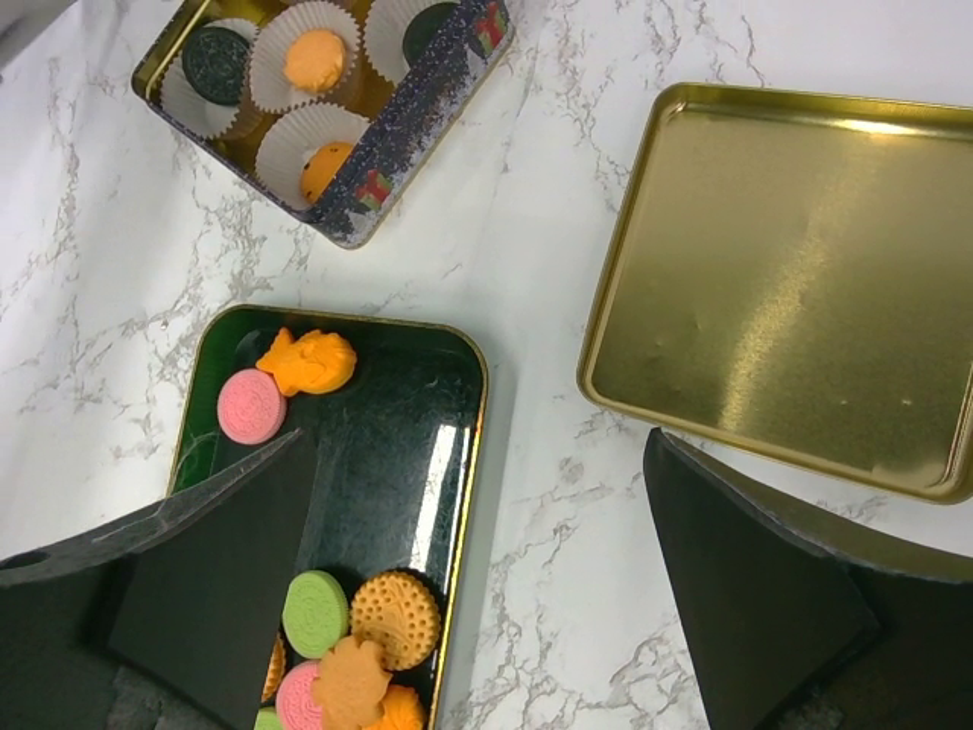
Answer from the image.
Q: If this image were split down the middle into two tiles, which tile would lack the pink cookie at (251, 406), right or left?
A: Right
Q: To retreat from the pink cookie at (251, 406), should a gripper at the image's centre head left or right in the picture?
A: Right
